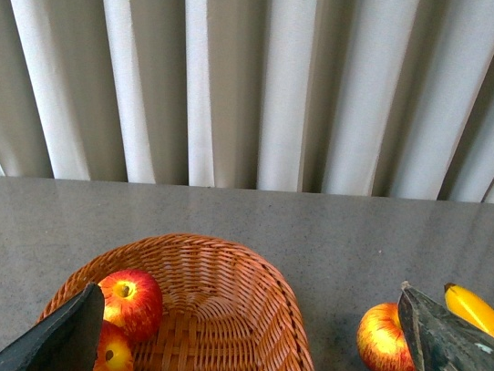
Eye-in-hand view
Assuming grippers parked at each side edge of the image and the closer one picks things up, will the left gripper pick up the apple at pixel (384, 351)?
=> no
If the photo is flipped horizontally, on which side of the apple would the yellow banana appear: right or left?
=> left
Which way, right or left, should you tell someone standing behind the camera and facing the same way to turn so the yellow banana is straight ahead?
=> right
